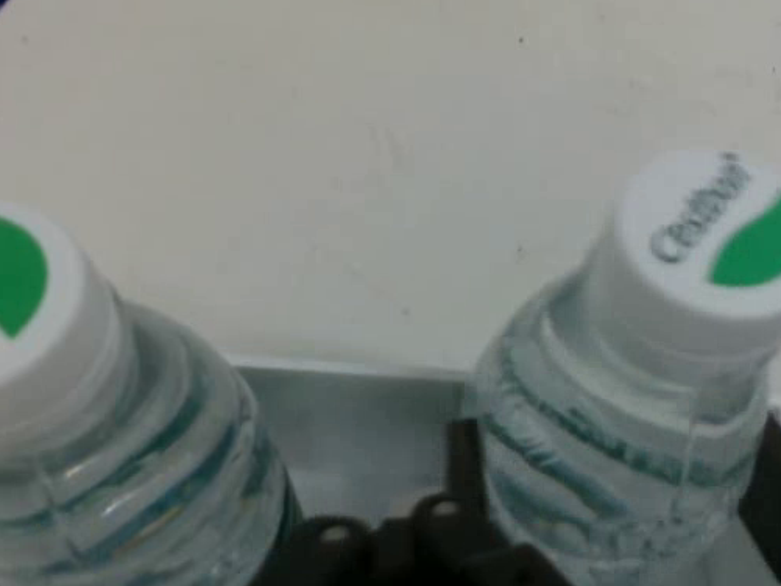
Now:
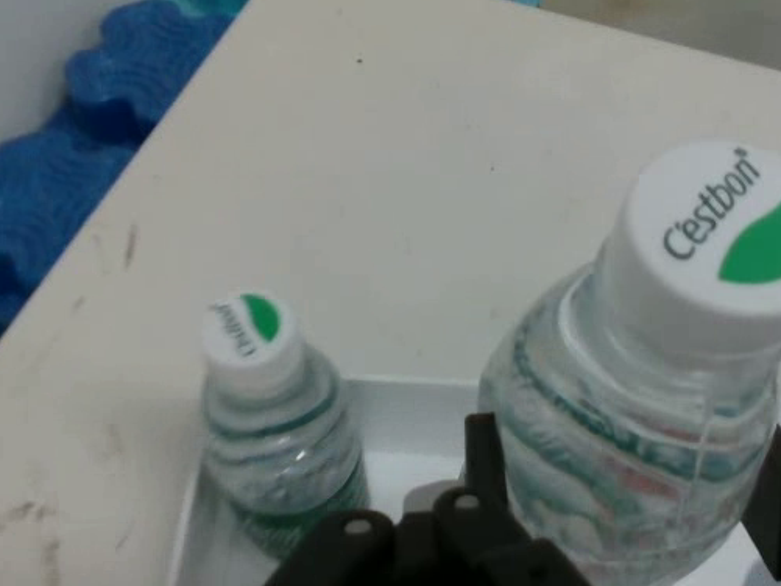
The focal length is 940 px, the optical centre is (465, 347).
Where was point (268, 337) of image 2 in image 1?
[12, 321]
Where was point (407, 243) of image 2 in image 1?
[395, 143]
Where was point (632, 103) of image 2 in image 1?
out of view
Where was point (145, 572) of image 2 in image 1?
out of view
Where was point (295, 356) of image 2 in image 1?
[94, 361]
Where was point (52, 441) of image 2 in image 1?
out of view
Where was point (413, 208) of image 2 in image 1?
[406, 90]
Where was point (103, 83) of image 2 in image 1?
out of view
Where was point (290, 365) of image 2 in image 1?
[82, 383]
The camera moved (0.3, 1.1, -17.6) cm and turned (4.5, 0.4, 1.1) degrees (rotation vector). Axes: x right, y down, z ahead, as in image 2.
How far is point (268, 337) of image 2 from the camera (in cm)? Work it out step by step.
Match in image 1: (12, 321)
Lens distortion: small
With the camera's turn undone = (12, 321) rotated by (-4.5, -0.4, -1.1) degrees = (4, 404)
Parallax in x = 4 - 268 = -264 px
Pixels from centre = 4 - 465 = -461 px
Depth = (focal length * move right - pixels from centre * move ahead) / parallax = (940 * 0.3 - (-461) * (-17.6)) / (-264) = (282 - 8113.6) / (-264) = -7831.6 / (-264) = 29.7 cm
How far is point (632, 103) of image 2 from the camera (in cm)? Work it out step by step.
Match in image 1: out of view, so can't triangulate
Depth ~ 60.9 cm
